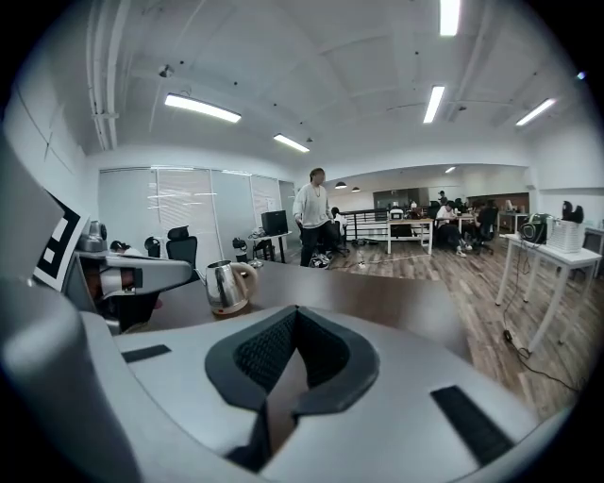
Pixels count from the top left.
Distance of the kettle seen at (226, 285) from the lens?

0.46 m

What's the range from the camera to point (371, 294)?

0.47 m

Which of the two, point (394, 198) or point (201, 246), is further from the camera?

point (394, 198)

